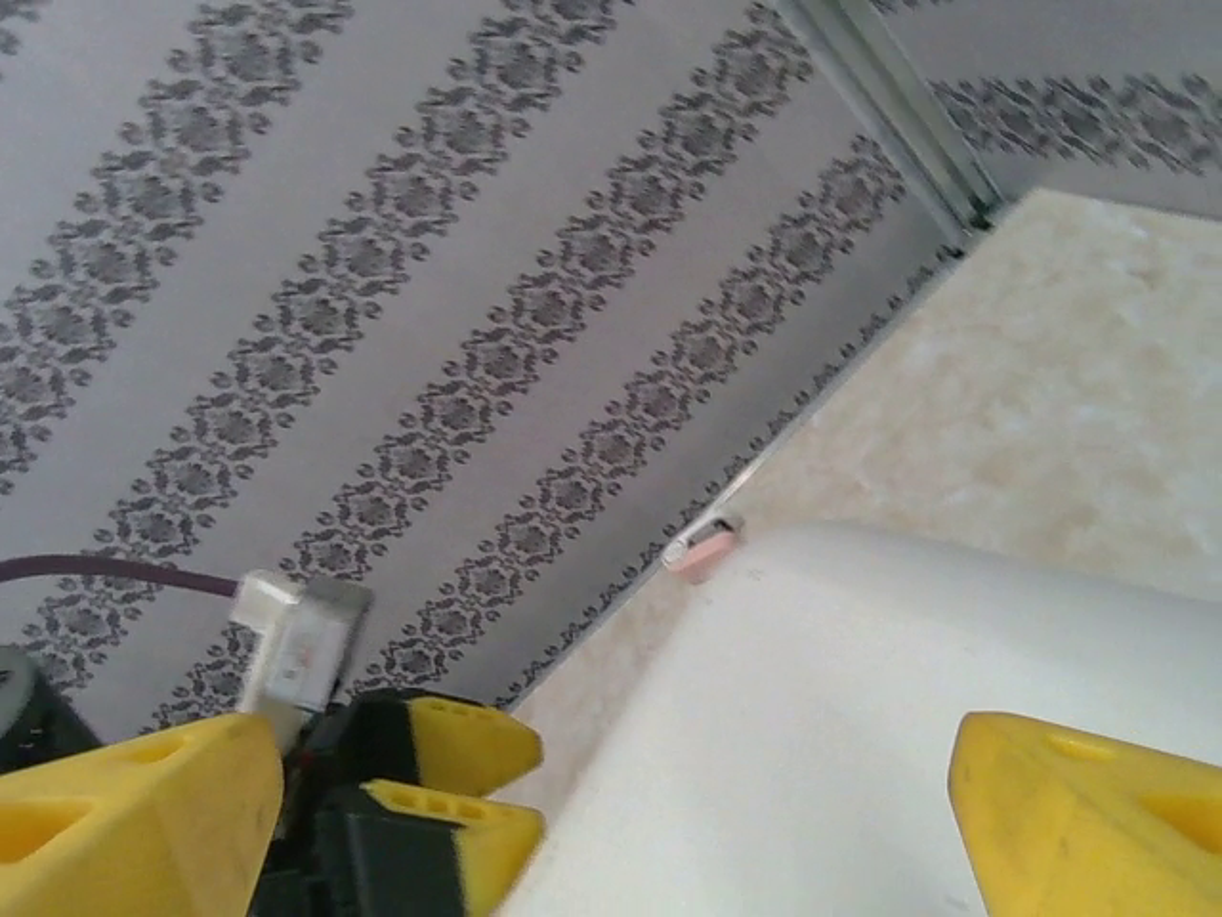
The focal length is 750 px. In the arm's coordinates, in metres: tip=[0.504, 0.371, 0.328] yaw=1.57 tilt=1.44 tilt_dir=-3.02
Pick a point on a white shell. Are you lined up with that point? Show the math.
White shell: at (860, 726)
Going straight down, the gripper lands: below the image
Error right in the image ≈ -0.008 m
Error up in the image ≈ 0.052 m
Image right, in the arm's axes = (cos(yaw), sin(yaw)) = (cos(1.57), sin(1.57)) = (0.001, 1.000)
Image up, in the arm's axes = (-sin(yaw), cos(yaw)) = (-1.000, 0.001)
Move = error right × image right + error up × image up = -0.008 × (0.001, 1.000) + 0.052 × (-1.000, 0.001) = (-0.052, -0.008) m
Target = tip + move = (0.504, 0.371) + (-0.052, -0.008) = (0.452, 0.363) m
Distance to move = √((-0.052)² + (-0.008)²) = 0.053 m
Lined up (within 0.02 m)? 0.053 ≥ 0.02, so no
